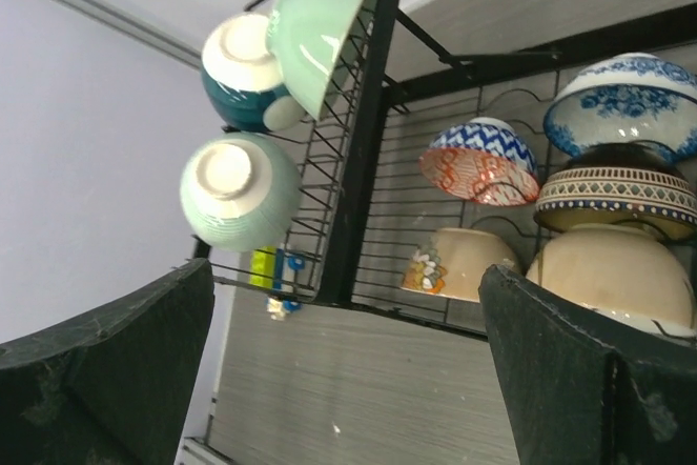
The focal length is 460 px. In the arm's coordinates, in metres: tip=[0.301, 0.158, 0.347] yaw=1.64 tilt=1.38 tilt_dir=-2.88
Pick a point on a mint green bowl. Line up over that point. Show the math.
Mint green bowl: at (322, 15)
Going straight down, the gripper lands at: (642, 360)
Gap right in the image ≈ -0.070 m
Gap up in the image ≈ 0.207 m
Image right, in the arm's axes = (cos(yaw), sin(yaw)) = (cos(1.64), sin(1.64)) = (-0.069, 0.998)
Image up, in the arm's axes = (-sin(yaw), cos(yaw)) = (-0.998, -0.069)
Move = gap right · image right + gap up · image up = -0.070 · (-0.069, 0.998) + 0.207 · (-0.998, -0.069) = (-0.202, -0.084) m
New position = tip + move = (0.301, 0.158) + (-0.202, -0.084) = (0.099, 0.074) m
Length of the move = √((-0.202)² + (-0.084)²) = 0.219 m
Lined up before the move (within 0.02 m)? 0.219 ≥ 0.02, so no
